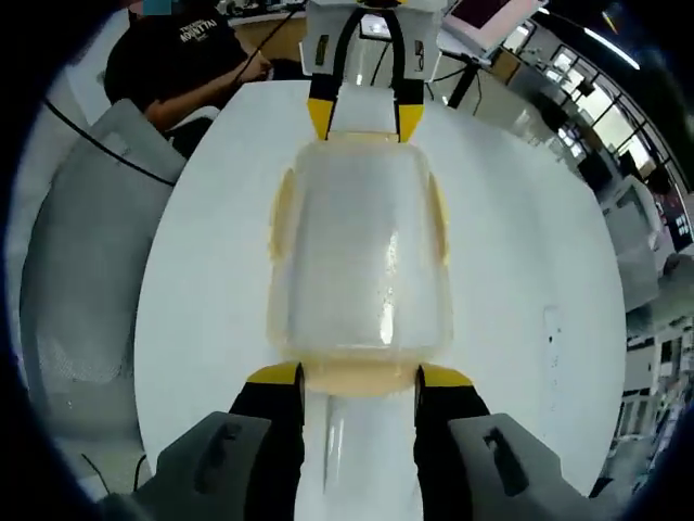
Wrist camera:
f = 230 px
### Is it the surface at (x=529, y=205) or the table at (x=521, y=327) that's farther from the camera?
The surface at (x=529, y=205).

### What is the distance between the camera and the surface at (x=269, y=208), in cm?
25.6 centimetres.

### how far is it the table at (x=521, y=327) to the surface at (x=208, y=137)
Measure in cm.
56.9 centimetres.

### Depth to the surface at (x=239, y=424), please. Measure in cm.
5.3 centimetres.

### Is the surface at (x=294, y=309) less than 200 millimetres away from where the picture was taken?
Yes.

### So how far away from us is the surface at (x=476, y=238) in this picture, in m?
0.289 metres.

